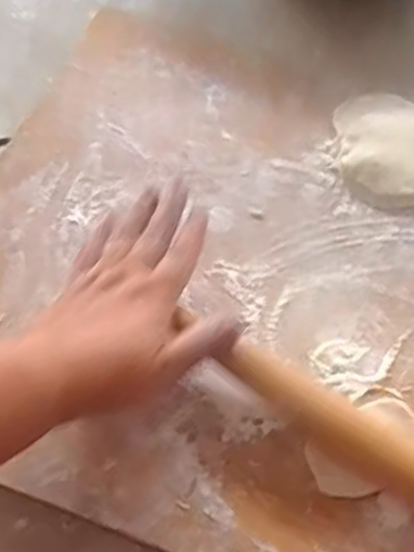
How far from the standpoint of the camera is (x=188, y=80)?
54.8 centimetres

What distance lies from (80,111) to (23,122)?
43mm

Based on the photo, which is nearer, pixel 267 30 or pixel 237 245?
pixel 237 245

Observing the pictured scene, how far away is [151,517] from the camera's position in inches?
15.75

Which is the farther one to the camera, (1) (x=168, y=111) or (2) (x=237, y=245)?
(1) (x=168, y=111)

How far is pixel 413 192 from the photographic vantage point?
48.1 centimetres

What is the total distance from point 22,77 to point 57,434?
0.302 m

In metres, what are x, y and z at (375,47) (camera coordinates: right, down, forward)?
(0.134, -0.179, 0.578)

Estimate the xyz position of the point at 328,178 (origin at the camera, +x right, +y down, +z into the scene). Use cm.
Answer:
(8.4, -6.5, 49.5)

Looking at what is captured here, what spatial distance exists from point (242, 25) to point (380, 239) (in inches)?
8.82

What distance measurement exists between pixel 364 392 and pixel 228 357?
0.086m

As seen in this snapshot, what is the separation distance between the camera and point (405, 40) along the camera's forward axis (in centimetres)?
58.2

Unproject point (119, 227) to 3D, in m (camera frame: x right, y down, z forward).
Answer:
(-0.051, -0.028, 0.448)

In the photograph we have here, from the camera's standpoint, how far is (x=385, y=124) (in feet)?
1.646

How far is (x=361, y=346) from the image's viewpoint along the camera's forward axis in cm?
43.5

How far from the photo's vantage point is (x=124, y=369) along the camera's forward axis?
0.377 m

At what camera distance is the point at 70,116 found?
0.544 metres

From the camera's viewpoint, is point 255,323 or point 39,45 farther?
point 39,45

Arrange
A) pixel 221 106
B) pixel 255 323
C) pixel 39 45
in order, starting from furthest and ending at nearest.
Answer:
pixel 39 45, pixel 221 106, pixel 255 323

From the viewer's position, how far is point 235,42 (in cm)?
57.4

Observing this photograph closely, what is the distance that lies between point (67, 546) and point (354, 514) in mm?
167

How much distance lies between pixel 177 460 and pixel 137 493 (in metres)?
0.029

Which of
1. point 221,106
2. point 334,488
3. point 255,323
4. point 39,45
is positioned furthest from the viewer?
point 39,45
